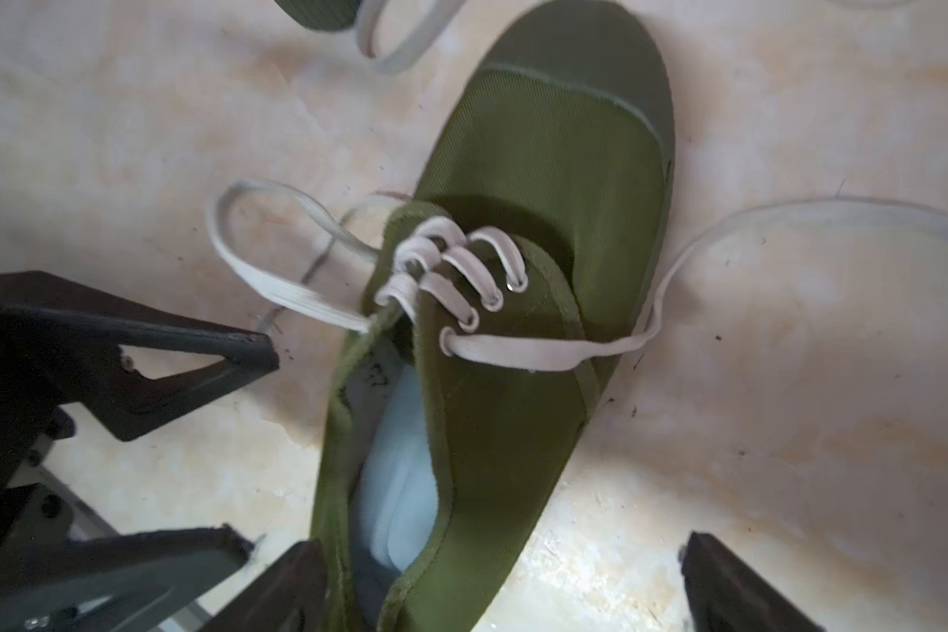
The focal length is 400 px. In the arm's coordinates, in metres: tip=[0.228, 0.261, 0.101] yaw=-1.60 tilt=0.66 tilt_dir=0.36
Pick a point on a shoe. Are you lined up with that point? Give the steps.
Shoe: at (474, 371)
Going straight down, the gripper lands at: (543, 516)
Gap right in the picture ≈ -0.017 m
Gap up in the picture ≈ 0.048 m
Picture right, in the arm's axes = (cos(yaw), sin(yaw)) = (cos(-1.60), sin(-1.60)) = (-0.029, -1.000)
Picture up, in the arm's axes = (-sin(yaw), cos(yaw)) = (1.000, -0.029)
Move = gap right × picture right + gap up × picture up = -0.017 × (-0.029, -1.000) + 0.048 × (1.000, -0.029) = (0.048, 0.016) m
New position = tip + move = (0.228, 0.261) + (0.048, 0.016) = (0.276, 0.277) m
Length of the move = √(0.048² + 0.016²) = 0.051 m
Lined up (within 0.02 m)? 0.051 ≥ 0.02, so no
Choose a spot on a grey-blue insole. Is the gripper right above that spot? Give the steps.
Grey-blue insole: at (391, 502)
Going straight down, the gripper lands at: (543, 516)
Gap right in the picture ≈ -0.060 m
Gap up in the picture ≈ 0.001 m
Picture right, in the arm's axes = (cos(yaw), sin(yaw)) = (cos(-1.60), sin(-1.60)) = (-0.029, -1.000)
Picture up, in the arm's axes = (-sin(yaw), cos(yaw)) = (1.000, -0.029)
Move = gap right × picture right + gap up × picture up = -0.060 × (-0.029, -1.000) + 0.001 × (1.000, -0.029) = (0.003, 0.060) m
New position = tip + move = (0.228, 0.261) + (0.003, 0.060) = (0.231, 0.321) m
Length of the move = √(0.003² + 0.060²) = 0.060 m
Lined up (within 0.02 m)? 0.060 ≥ 0.02, so no
